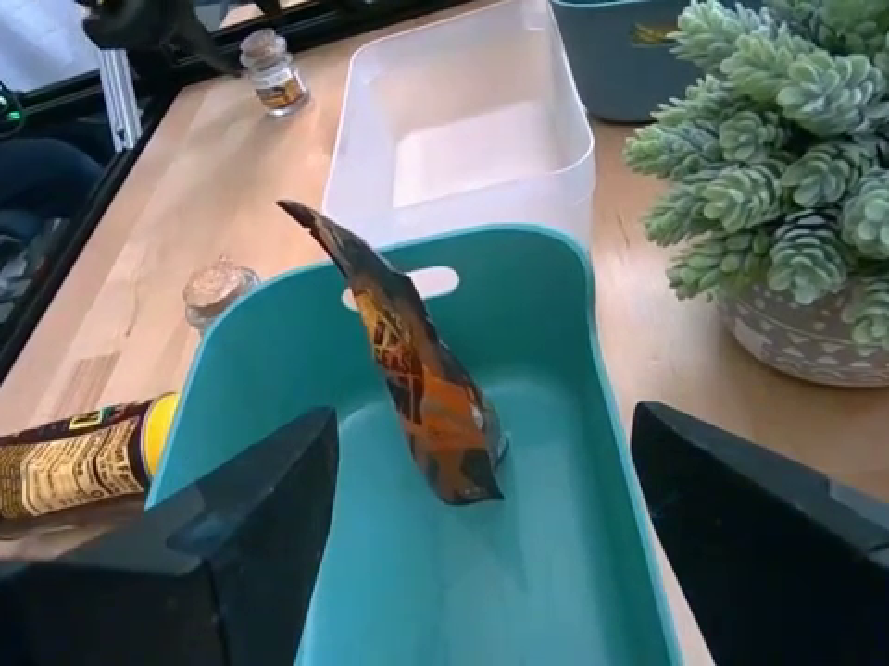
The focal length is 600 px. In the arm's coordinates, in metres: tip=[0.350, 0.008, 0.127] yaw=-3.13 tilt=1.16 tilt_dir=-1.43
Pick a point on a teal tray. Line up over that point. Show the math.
Teal tray: at (513, 581)
Spot straight below the gripper: (561, 648)
Gap right in the image ≈ -0.014 m
Gap up in the image ≈ 0.023 m
Image right, in the arm's axes = (cos(yaw), sin(yaw)) = (cos(-3.13), sin(-3.13)) = (-1.000, -0.012)
Image up, in the arm's axes = (-sin(yaw), cos(yaw)) = (0.012, -1.000)
Move = gap right × image right + gap up × image up = -0.014 × (-1.000, -0.012) + 0.023 × (0.012, -1.000) = (0.014, -0.023) m
Goal = tip + move = (0.350, 0.008) + (0.014, -0.023) = (0.364, -0.015) m
Distance to move = √(0.014² + (-0.023)²) = 0.027 m
Already lined up (within 0.02 m)? 0.027 ≥ 0.02, so no
